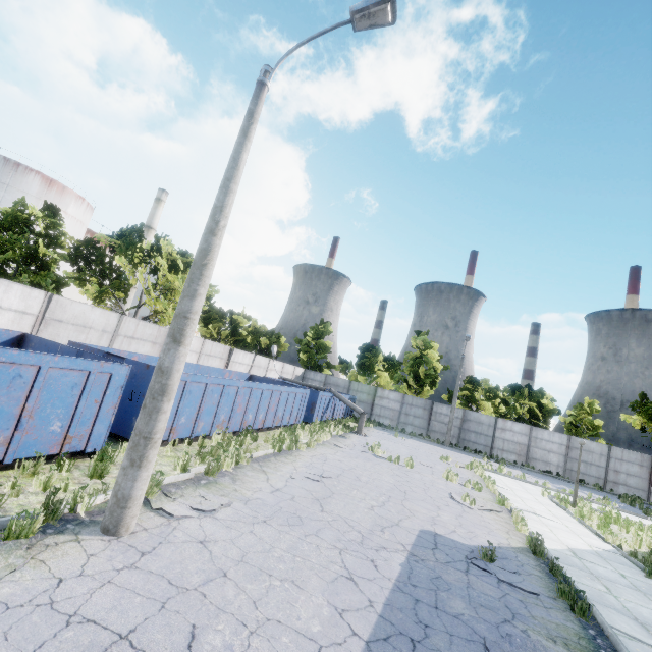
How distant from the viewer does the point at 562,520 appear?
13562mm

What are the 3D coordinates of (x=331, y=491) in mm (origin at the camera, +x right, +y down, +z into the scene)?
(168, 4959, 9766)

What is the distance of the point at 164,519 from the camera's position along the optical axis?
235 inches

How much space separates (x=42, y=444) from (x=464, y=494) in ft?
43.4

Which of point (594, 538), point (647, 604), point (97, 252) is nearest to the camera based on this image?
point (647, 604)

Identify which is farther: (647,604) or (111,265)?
(111,265)

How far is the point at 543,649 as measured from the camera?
16.2 ft

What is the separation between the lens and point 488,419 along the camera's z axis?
31.0m

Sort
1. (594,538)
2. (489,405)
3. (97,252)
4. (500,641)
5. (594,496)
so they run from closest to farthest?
(500,641), (594,538), (97,252), (594,496), (489,405)

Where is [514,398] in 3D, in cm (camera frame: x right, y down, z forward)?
(2052, 791, 3541)

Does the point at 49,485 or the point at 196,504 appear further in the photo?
the point at 196,504

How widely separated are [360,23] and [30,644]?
1008 centimetres

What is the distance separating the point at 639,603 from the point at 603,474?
26410mm

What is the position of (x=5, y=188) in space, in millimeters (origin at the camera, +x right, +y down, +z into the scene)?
(-33508, -14330, 34094)

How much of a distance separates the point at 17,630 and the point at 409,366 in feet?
113

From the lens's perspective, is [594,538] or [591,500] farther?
[591,500]

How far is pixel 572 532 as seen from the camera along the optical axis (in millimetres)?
12062

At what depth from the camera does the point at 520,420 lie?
119 ft

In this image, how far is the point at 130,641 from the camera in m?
3.46

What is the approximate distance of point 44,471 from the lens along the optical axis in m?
6.59

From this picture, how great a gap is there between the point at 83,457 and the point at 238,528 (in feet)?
14.0

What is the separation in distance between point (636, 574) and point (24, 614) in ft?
46.4

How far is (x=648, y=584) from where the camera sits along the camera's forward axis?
8859 millimetres
